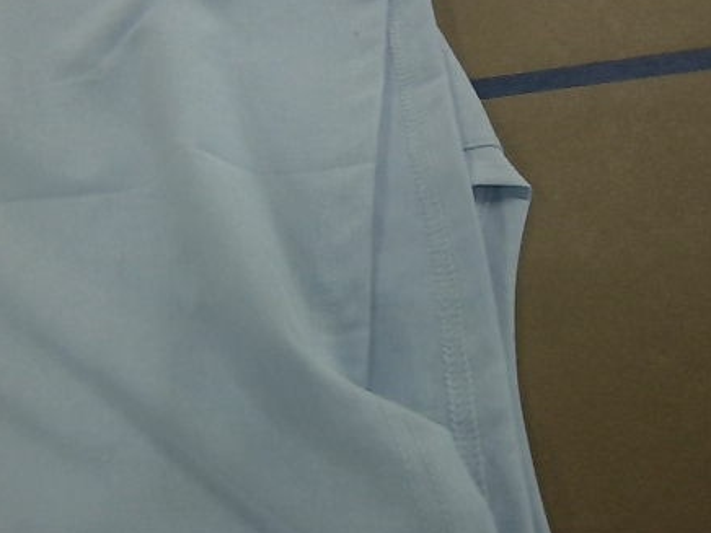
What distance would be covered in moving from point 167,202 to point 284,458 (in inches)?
4.41

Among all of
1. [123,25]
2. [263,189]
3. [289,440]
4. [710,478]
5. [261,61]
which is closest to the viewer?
[710,478]

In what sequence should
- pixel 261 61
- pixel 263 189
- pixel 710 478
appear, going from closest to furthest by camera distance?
pixel 710 478 → pixel 263 189 → pixel 261 61

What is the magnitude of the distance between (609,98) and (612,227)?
54 millimetres

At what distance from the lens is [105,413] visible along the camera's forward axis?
0.265m

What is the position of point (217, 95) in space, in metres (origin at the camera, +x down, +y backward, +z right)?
(-0.071, -0.313, -0.057)

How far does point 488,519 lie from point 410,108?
0.152 m

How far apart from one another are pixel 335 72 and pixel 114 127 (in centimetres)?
9.5

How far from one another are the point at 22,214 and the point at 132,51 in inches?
3.40

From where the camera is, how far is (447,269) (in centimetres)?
26.0

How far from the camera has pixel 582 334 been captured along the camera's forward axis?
0.802 feet

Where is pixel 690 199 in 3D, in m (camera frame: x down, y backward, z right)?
(-0.023, -0.255, 0.115)

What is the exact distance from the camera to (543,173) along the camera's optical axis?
0.271 metres

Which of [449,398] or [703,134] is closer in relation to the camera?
[449,398]

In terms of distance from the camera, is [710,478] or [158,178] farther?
[158,178]

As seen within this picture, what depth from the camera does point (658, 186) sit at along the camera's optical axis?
260 mm

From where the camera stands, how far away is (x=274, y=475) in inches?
9.64

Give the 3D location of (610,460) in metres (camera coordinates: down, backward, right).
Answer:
(0.059, -0.228, 0.077)

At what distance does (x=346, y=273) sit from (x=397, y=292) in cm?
2.0

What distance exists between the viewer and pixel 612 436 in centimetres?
23.0

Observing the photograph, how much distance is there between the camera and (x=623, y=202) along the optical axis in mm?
260

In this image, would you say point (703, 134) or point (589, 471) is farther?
point (703, 134)

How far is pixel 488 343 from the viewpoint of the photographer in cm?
24.7
